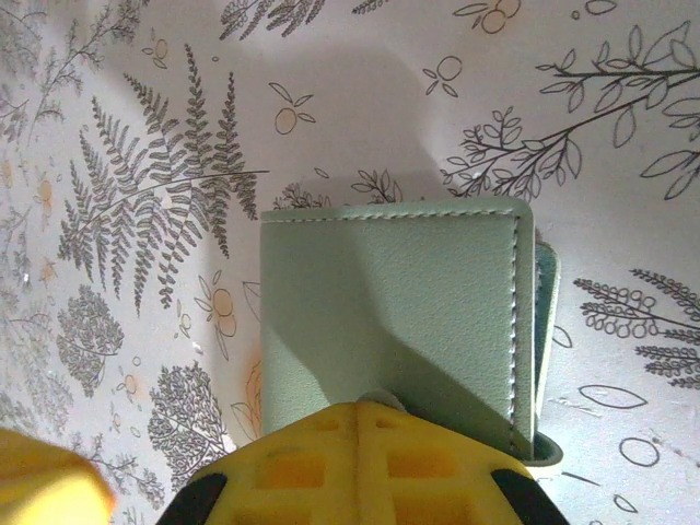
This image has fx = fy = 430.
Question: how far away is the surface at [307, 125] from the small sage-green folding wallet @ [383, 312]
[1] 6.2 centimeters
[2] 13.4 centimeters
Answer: [1]

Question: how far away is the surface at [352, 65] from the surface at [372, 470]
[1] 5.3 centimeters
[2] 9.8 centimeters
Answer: [2]

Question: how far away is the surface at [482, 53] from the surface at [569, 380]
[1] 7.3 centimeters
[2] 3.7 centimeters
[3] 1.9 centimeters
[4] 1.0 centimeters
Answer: [1]

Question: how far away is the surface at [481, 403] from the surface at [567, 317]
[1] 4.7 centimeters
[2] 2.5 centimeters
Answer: [2]

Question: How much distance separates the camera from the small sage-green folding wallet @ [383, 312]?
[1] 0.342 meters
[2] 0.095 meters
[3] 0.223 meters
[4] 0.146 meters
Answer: [2]

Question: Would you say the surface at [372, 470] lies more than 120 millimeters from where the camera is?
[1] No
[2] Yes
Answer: [1]

